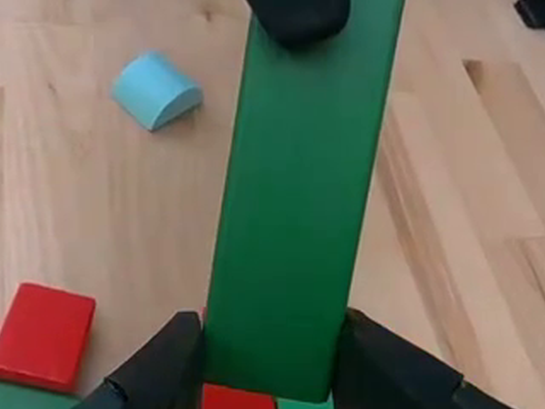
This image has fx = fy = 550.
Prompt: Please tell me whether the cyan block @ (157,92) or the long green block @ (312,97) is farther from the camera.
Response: cyan block

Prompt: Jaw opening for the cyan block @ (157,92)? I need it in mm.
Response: 34

